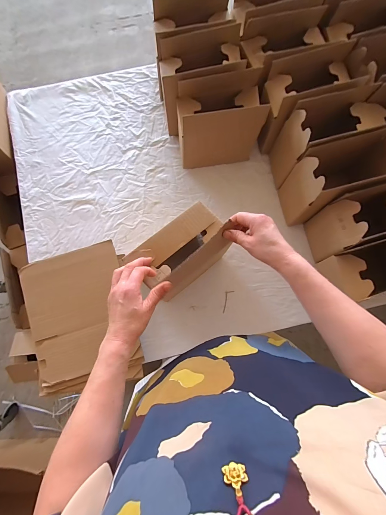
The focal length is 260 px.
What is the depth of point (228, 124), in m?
0.566
